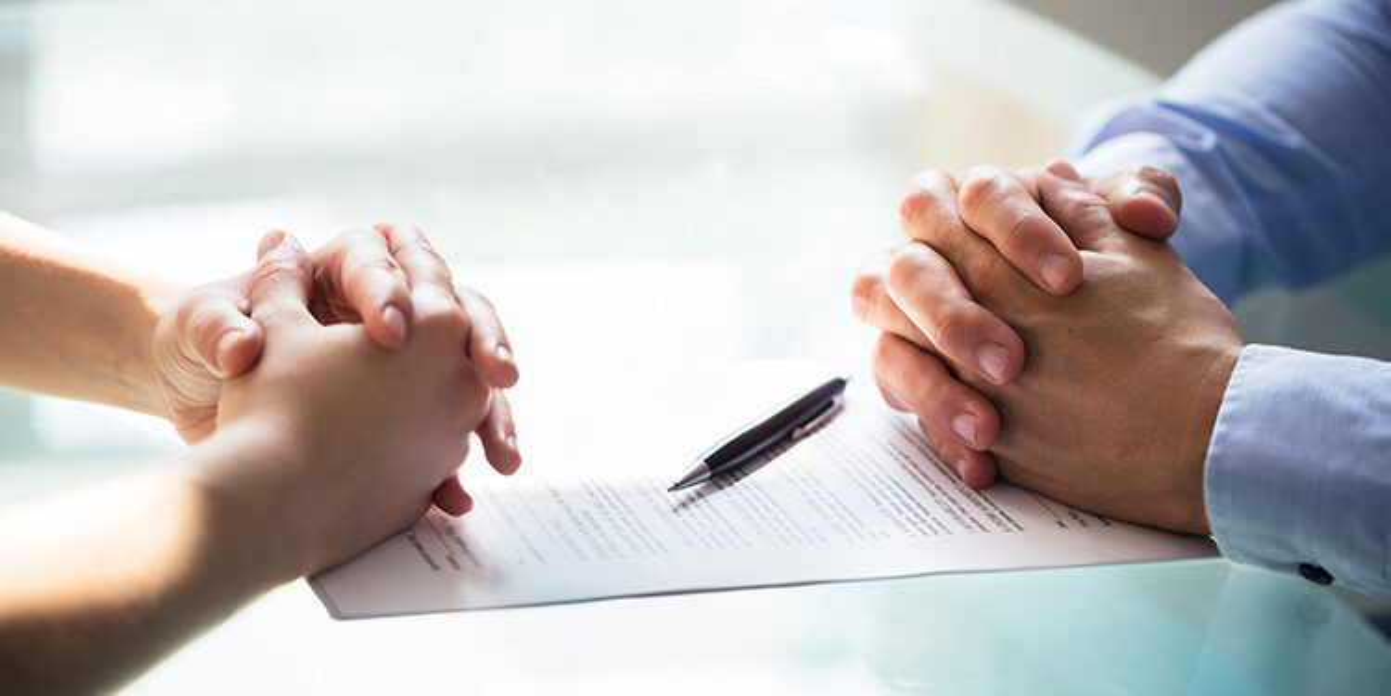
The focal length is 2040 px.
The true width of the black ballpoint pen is 0.4 in.
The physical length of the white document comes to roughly 11.4 in.
